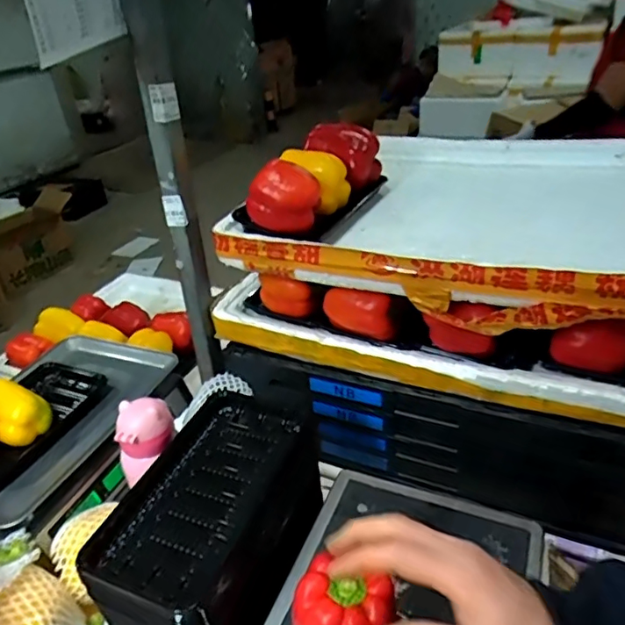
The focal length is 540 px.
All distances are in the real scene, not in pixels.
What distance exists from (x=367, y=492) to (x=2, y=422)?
471 millimetres

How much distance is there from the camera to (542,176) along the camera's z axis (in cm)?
84.7

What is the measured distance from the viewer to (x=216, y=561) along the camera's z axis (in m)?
0.492

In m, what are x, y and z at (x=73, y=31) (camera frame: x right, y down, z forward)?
(-0.232, -0.273, 0.525)

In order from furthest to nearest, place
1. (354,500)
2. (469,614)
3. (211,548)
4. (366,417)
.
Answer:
1. (366,417)
2. (354,500)
3. (211,548)
4. (469,614)

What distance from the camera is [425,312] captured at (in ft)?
1.984

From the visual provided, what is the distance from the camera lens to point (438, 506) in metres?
0.593

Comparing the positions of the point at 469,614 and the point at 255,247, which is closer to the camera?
the point at 469,614

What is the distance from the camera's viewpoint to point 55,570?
23.81 inches

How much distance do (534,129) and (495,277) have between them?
1.558 meters

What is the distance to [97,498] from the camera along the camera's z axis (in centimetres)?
70.2

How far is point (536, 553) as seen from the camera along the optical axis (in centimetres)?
53.6

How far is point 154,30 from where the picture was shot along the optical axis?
59.8 centimetres

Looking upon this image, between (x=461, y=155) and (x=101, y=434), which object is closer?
(x=101, y=434)

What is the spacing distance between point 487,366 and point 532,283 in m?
0.122

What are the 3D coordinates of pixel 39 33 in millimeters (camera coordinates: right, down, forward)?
(-243, -248, 482)

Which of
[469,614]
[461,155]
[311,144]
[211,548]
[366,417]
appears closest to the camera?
[469,614]

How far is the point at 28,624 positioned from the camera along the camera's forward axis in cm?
54.4

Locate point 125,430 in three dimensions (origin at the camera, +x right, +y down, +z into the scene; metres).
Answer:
(-0.214, 0.135, 0.618)

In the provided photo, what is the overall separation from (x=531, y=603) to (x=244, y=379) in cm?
50.7

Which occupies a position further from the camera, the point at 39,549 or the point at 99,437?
the point at 99,437

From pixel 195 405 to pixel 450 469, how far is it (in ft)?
1.119

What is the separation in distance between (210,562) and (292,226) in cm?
37.6
